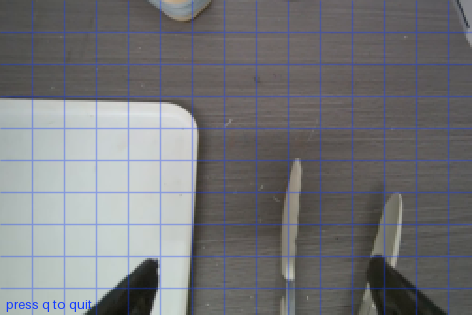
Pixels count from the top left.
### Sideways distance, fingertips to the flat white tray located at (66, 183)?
left by 176 mm

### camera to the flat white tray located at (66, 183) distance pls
198 mm

